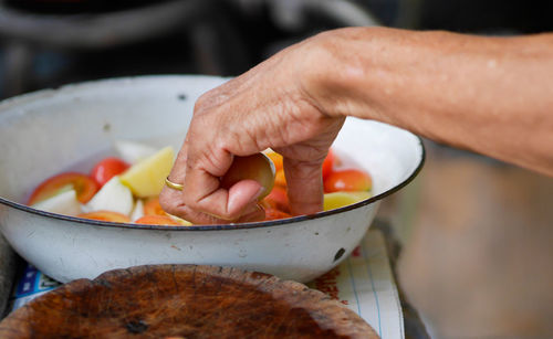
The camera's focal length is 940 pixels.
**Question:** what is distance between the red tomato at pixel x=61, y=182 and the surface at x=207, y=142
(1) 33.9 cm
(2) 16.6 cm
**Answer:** (2) 16.6 cm

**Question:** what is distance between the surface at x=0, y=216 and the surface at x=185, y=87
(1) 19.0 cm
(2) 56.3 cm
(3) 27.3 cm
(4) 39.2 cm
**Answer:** (1) 19.0 cm

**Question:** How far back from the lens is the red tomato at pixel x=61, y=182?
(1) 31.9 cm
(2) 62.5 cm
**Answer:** (2) 62.5 cm

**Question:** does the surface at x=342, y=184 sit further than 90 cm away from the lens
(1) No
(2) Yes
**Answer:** (1) No

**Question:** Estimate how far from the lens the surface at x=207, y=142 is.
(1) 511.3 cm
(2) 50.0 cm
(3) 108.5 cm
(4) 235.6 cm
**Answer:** (2) 50.0 cm

